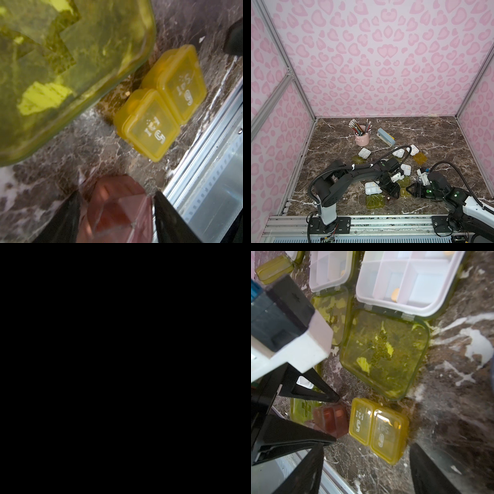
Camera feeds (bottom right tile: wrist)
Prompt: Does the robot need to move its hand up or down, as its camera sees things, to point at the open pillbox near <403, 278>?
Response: up

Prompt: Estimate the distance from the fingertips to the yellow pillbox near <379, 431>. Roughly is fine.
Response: around 3 centimetres

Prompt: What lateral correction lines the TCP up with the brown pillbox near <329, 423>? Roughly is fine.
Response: left: 5 centimetres

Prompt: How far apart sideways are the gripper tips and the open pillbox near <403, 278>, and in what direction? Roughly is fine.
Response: right: 3 centimetres

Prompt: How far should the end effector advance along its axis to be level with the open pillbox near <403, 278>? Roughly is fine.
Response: around 7 centimetres

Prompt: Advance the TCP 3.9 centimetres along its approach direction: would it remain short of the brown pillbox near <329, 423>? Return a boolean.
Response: true

